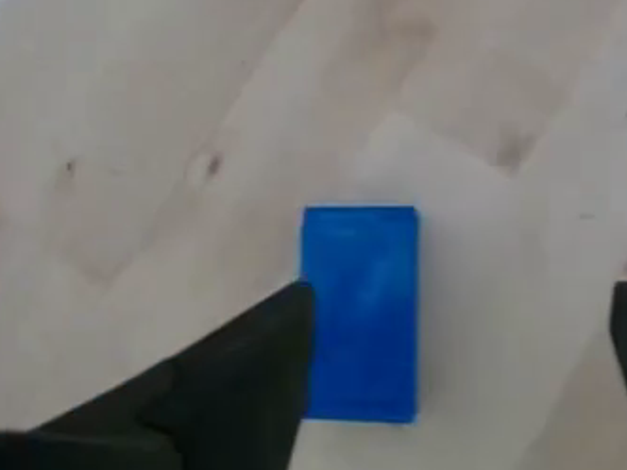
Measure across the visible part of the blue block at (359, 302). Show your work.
Real size ≈ 6.0 cm
Opposite edges: (359, 206), (359, 419)
Apparent size = 419 - 206 = 213 px
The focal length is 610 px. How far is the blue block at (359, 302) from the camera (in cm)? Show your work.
Depth = focal length · real size / apparent size = 610 · 6.0 / 213 = 17.2 cm
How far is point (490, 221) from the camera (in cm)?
19.2
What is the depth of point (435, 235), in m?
0.193
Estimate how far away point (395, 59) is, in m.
0.204
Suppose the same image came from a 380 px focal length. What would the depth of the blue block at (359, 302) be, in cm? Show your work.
Depth = focal length · real size / apparent size = 380 · 6.0 / 213 = 10.7 cm
